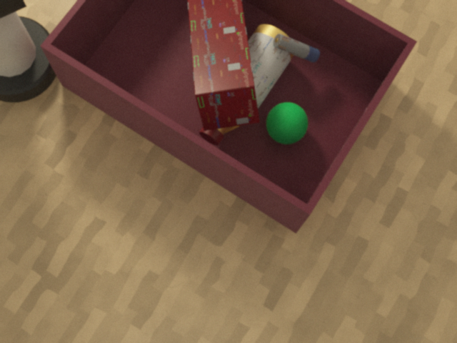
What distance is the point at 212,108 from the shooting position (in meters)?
0.751

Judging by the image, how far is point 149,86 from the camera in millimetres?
884

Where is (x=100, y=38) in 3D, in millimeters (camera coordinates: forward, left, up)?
(886, 178, 185)

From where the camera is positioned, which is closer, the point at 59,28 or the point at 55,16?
the point at 59,28

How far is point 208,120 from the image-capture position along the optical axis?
2.521 ft

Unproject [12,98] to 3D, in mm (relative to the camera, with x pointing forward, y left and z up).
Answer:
(856, 290, 98)

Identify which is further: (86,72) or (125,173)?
(125,173)

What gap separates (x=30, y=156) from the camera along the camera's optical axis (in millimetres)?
855

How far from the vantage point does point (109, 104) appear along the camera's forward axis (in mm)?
820

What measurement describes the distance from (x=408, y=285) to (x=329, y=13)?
1.204 feet

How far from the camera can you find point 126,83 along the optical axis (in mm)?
884

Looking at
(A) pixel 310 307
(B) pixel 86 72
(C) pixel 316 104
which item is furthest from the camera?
(C) pixel 316 104

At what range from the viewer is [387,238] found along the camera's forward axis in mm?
840

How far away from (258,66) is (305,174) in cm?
15.7

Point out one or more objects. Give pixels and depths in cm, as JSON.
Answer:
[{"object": "ball", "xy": [287, 123], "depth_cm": 81.9}]

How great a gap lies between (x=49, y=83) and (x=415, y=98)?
50.8 centimetres

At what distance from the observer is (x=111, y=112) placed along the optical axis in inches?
33.55

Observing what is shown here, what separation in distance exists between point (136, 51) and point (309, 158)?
0.936 ft
